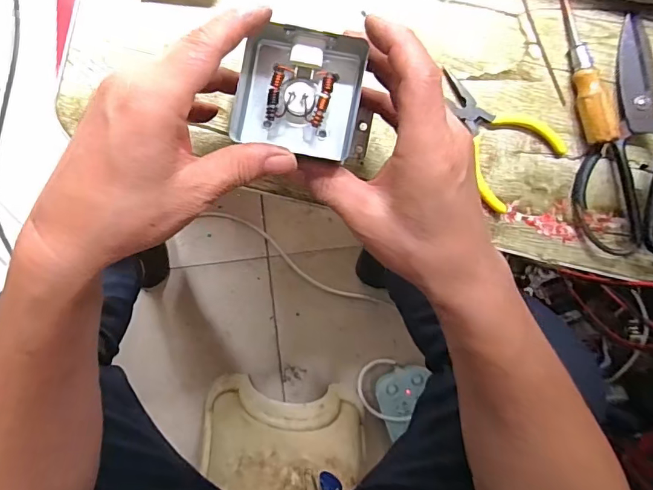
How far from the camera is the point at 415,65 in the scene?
22.9cm

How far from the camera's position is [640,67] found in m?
0.39

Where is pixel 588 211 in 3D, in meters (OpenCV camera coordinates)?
(0.222, -0.031, 0.410)

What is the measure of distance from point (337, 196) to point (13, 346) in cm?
19.2

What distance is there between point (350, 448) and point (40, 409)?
23.00 inches

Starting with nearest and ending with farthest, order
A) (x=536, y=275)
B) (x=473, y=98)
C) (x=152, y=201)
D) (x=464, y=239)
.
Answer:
(x=152, y=201) < (x=464, y=239) < (x=473, y=98) < (x=536, y=275)

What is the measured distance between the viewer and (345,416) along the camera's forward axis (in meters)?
0.83

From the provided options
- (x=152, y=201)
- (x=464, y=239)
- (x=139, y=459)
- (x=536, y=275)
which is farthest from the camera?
(x=536, y=275)

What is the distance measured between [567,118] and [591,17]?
88 mm

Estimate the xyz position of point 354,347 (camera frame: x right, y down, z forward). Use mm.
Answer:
(48, 193, 894)

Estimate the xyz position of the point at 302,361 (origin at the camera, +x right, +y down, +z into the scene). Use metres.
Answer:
(-0.051, 0.220, 0.892)

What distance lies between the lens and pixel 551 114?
391mm

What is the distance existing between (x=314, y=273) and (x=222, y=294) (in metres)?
0.18

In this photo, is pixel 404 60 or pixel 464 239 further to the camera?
pixel 464 239

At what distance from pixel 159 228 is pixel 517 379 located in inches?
8.91

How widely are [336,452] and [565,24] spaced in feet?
2.07

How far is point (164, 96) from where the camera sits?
203 millimetres

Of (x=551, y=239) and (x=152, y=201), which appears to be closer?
(x=152, y=201)

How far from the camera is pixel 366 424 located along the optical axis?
2.876 ft

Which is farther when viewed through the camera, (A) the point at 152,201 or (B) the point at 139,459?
(B) the point at 139,459

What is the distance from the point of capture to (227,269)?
2.771 ft

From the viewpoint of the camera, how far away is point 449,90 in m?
0.38

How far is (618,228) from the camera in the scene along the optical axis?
41.2 cm
